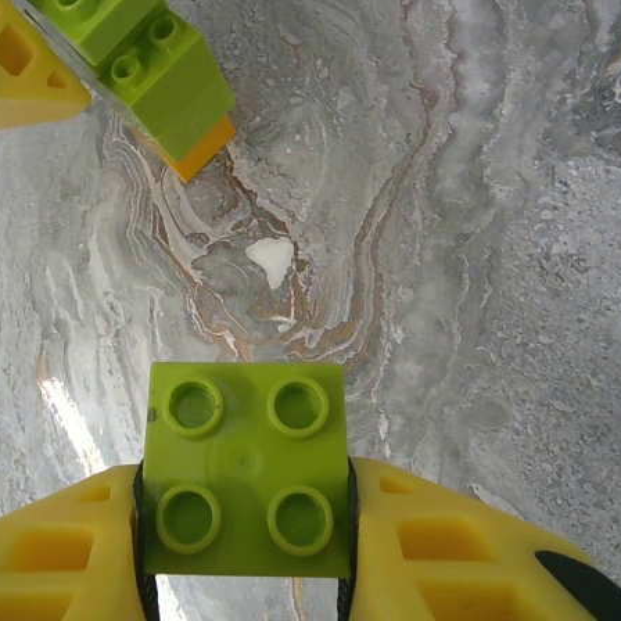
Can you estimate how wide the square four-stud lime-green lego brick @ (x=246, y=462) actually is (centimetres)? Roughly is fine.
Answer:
3 cm or so.
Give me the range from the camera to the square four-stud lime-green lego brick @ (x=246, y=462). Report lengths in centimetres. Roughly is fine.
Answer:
About 8 cm from the camera.
